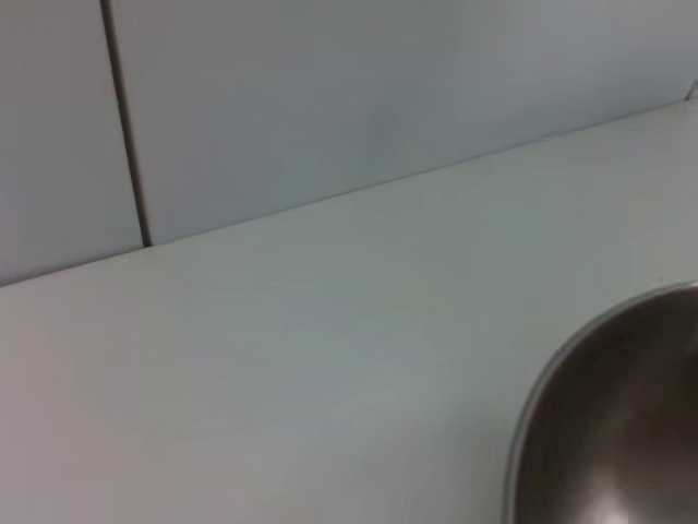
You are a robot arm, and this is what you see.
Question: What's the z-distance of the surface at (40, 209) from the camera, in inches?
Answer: 11.7 inches

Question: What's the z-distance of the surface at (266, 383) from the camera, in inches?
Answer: 11.5 inches

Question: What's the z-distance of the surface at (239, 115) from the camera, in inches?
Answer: 12.2 inches

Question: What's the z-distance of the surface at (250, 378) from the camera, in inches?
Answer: 11.6 inches

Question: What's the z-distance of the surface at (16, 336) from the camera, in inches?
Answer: 11.8 inches

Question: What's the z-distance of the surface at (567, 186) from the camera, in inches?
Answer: 16.1 inches

